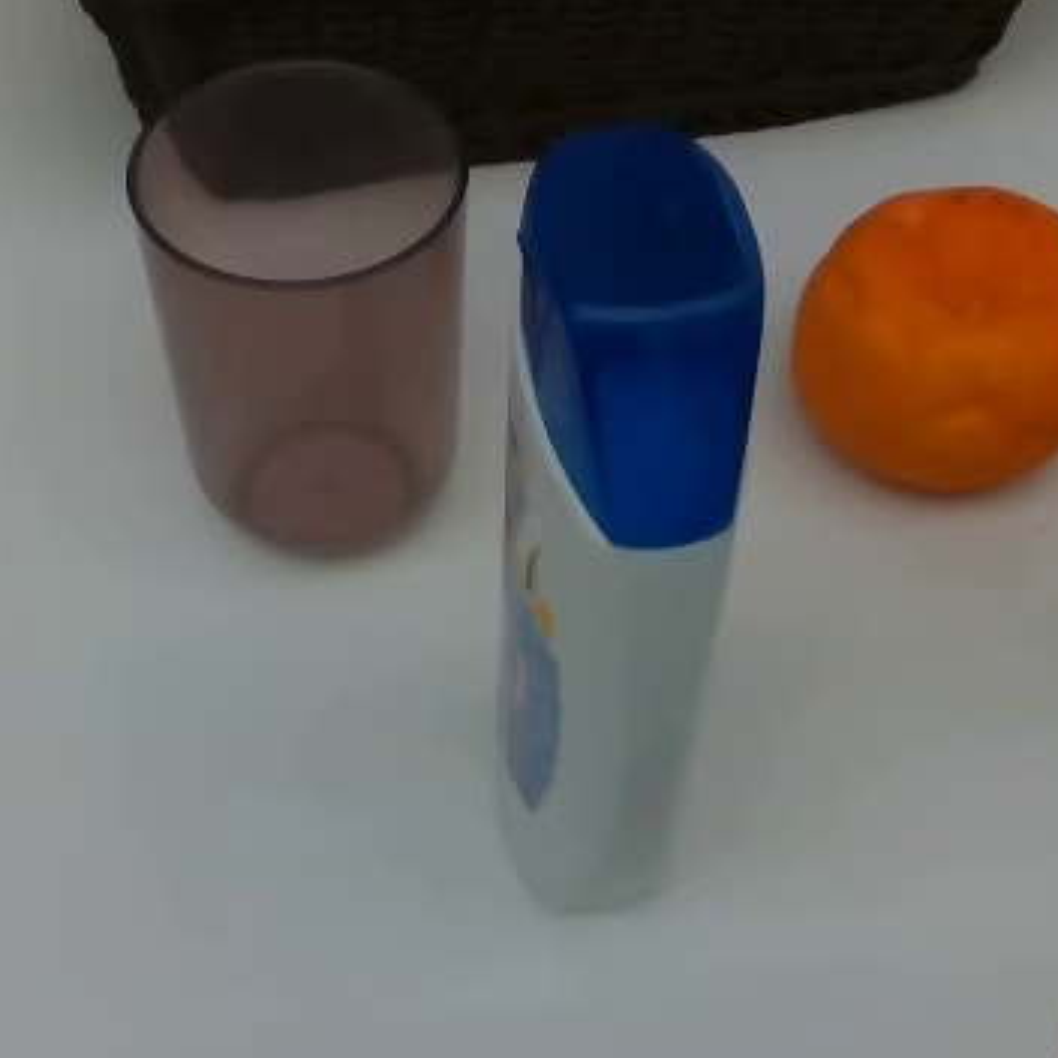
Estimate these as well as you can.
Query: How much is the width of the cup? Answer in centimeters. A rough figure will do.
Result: The physical width of the cup comes out to 6cm.
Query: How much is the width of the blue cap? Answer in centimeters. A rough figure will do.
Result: The physical width of the blue cap comes out to 4cm.
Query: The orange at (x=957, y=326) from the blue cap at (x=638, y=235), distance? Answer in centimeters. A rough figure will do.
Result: distance from the orange at (x=957, y=326) to the blue cap at (x=638, y=235) is roughly 17cm
